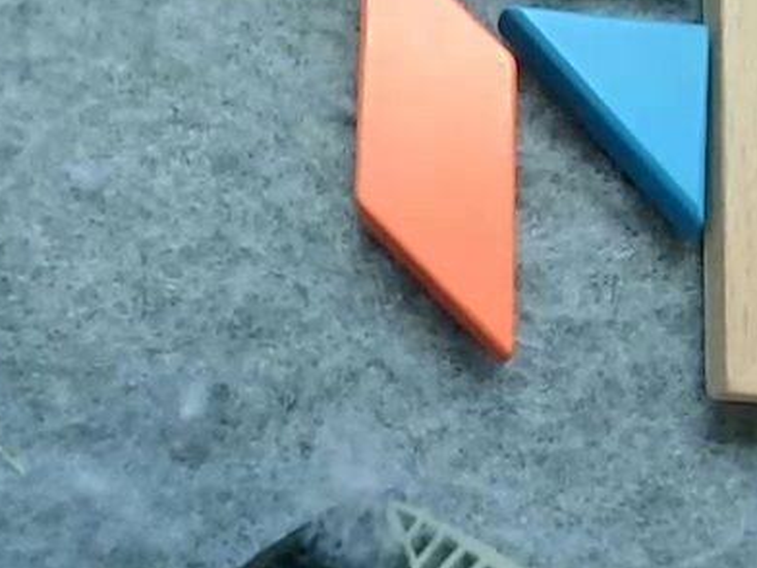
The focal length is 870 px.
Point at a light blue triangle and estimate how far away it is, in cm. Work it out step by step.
Location: (630, 76)
Edges: (592, 133), (705, 28)
Size in pixels = √((705 − 592)² + (133 − 28)²) = 154 px
True size ≈ 2.5 cm
Distance = focal length × true size / size in pixels = 870 × 2.5 / 154 = 14.1 cm
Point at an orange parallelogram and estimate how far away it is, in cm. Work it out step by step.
Location: (437, 76)
Edges: (358, 139), (514, 140)
Size in pixels = √((514 − 358)² + (140 − 139)²) = 156 px
True size ≈ 2.4 cm
Distance = focal length × true size / size in pixels = 870 × 2.4 / 156 = 13.4 cm
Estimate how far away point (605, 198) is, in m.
0.14
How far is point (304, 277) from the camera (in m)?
0.14
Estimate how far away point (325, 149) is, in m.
0.14
